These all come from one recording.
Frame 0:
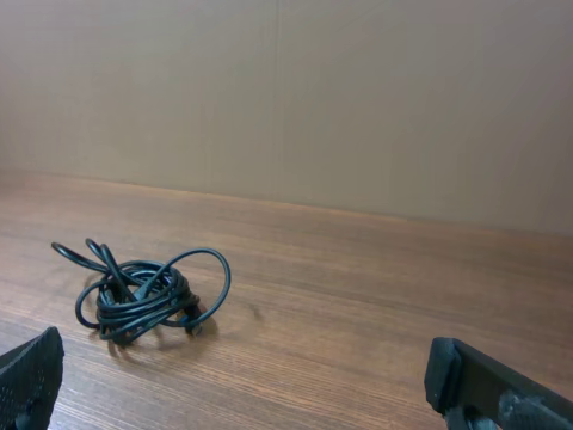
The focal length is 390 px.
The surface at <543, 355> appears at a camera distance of 36.0 centimeters.
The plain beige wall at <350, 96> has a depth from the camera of 57.1 centimeters.
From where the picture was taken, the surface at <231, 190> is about 68.8 centimeters away.
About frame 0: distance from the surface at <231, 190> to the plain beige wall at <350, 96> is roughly 25.7 centimeters
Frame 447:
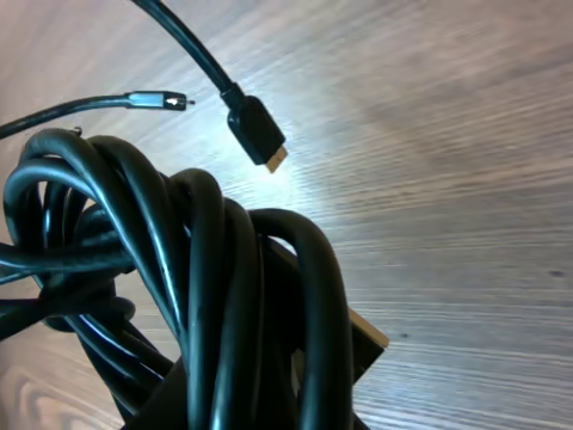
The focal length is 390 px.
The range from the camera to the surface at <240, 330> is 7.2 centimeters.
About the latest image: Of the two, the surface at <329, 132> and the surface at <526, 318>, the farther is the surface at <329, 132>.
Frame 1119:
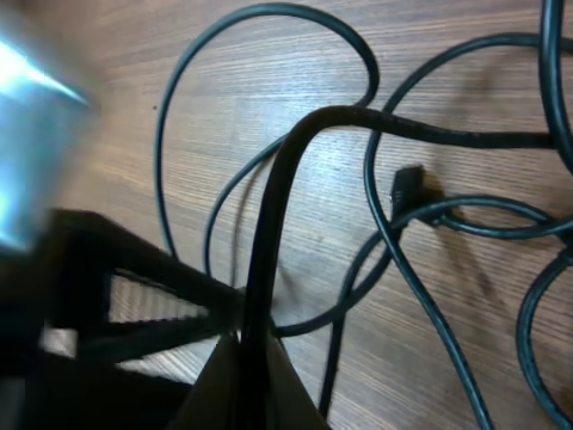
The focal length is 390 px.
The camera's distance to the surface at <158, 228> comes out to 37.1 centimeters.
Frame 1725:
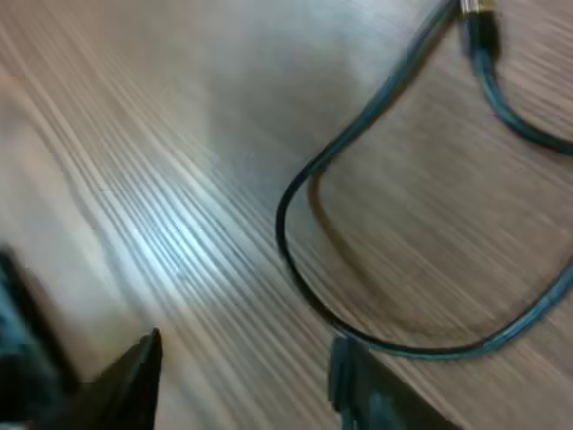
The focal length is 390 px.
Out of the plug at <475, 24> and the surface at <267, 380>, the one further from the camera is the surface at <267, 380>.
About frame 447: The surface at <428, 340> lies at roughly 23.3 centimeters from the camera.
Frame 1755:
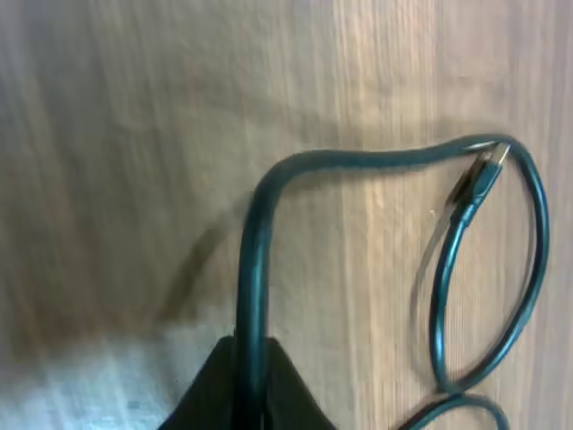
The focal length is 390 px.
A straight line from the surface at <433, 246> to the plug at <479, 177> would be 3.6 centimeters long.
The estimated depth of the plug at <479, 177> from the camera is 17.5 centimeters.
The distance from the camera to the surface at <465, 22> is 16.3 centimeters.
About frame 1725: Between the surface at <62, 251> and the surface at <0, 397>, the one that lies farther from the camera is the surface at <62, 251>.
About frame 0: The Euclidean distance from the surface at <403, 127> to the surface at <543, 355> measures 33.0 centimeters.
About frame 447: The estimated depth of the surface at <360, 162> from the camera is 24.1 centimeters.
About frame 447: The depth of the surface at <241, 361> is 6.9 centimeters.
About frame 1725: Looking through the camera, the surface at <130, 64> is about 30.4 centimeters away.
